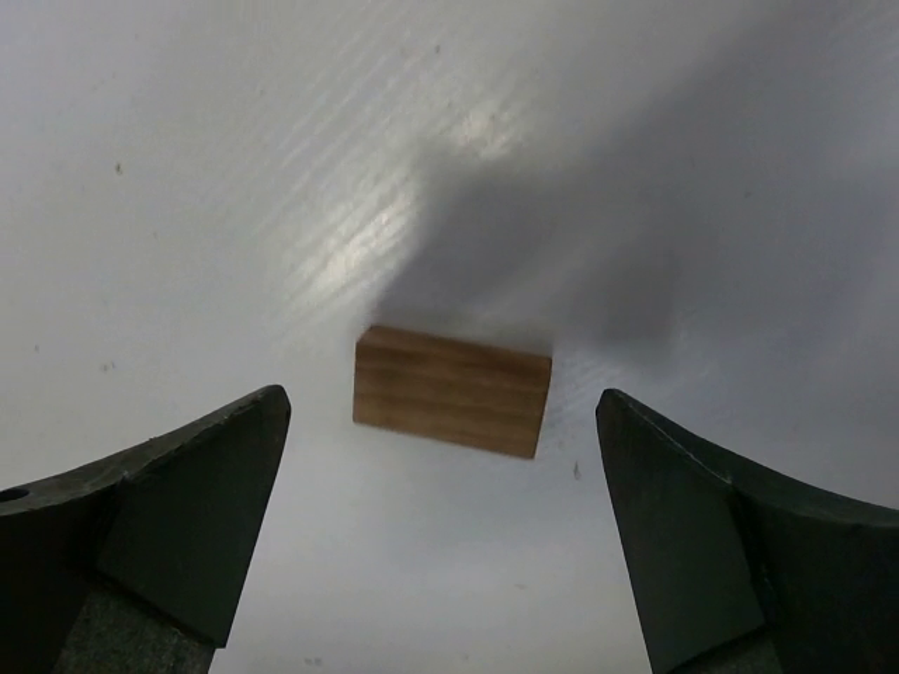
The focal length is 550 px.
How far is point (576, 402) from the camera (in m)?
0.177
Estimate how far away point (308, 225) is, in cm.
17.2
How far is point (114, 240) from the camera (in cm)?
18.9
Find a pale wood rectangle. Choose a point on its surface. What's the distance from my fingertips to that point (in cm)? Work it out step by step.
Where the fingertips would meet: pixel (440, 403), depth: about 14.9 cm
Pale wood rectangle: pixel (423, 385), depth: about 17.5 cm
Forward = object depth - fingertip depth = 17.5 - 14.9 = 2.6 cm
Right of the fingertips: about -0.6 cm
Down from the fingertips: about -0.3 cm
Straight-line distance = sqrt(forward^2 + right^2 + down^2) = sqrt(2.6^2 + (-0.6)^2 + (-0.3)^2) = 2.7 cm
